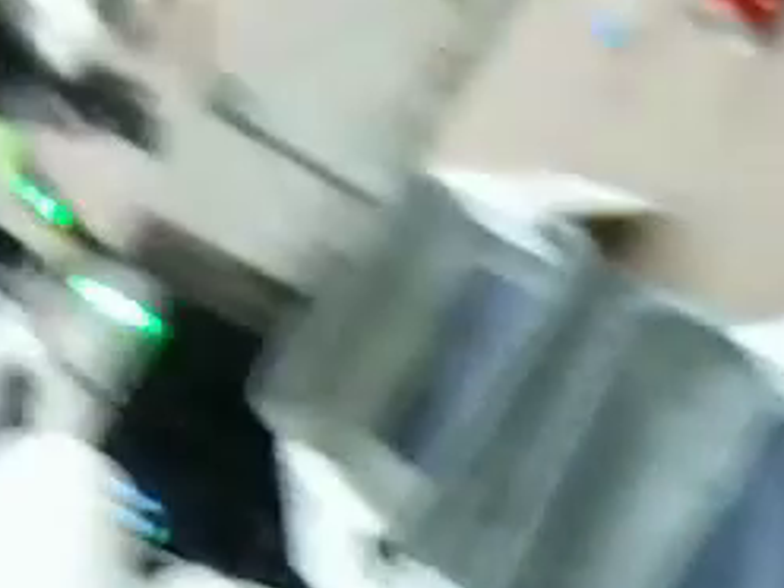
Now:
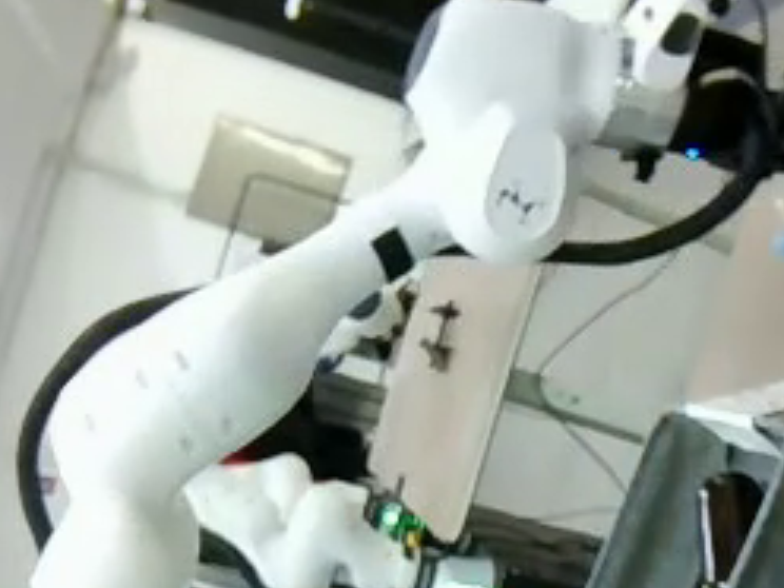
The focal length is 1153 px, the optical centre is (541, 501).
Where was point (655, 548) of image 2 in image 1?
[375, 326]
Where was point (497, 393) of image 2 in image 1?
[196, 99]
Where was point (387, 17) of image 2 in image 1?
out of view
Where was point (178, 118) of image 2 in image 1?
out of view
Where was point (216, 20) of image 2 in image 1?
out of view
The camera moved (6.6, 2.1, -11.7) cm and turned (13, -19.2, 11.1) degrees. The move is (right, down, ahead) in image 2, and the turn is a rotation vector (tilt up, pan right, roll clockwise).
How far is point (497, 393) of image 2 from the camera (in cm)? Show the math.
Same point in image 1: (196, 99)
Lens distortion: too large to triangulate
Depth by eye ~ 203.2 cm
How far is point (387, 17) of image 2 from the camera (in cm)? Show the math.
Same point in image 1: out of view, so can't triangulate
Depth by eye ~ 514.9 cm
